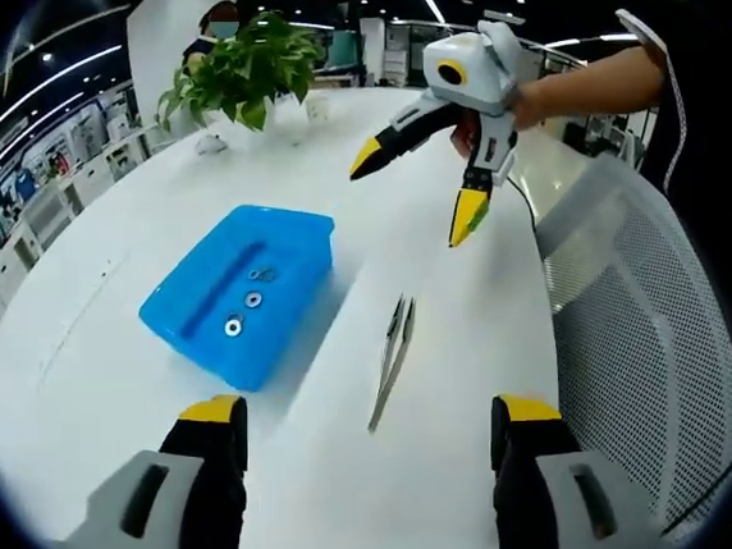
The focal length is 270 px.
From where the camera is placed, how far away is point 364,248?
29.8cm

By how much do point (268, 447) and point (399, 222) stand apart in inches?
11.18

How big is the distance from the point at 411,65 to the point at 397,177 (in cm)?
619.0

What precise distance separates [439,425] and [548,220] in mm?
306

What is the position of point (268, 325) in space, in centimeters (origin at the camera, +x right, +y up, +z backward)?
(-7.0, -3.6, -18.1)

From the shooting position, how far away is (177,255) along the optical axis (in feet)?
0.987

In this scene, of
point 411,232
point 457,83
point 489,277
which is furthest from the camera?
point 411,232

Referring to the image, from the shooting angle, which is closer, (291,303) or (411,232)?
(291,303)

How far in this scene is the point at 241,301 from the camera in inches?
9.59

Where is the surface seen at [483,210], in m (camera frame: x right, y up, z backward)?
(0.096, 0.053, -0.203)

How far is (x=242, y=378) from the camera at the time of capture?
0.524 feet

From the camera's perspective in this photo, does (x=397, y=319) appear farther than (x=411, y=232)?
No

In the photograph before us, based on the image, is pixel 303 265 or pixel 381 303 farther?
pixel 381 303

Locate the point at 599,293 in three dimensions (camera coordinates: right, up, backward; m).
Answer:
(0.280, -0.022, -0.234)

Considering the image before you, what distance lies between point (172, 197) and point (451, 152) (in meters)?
0.592

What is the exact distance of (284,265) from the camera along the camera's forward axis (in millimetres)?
278

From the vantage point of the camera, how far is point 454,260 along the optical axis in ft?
0.933

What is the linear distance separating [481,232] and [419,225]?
0.083 meters

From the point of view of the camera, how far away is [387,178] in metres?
0.422

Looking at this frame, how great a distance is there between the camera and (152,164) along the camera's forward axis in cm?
64.9

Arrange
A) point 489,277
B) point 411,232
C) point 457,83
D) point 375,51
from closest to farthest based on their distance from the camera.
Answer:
point 457,83 < point 489,277 < point 411,232 < point 375,51

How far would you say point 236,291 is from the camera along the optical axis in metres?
0.253

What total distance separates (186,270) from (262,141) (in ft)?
1.769
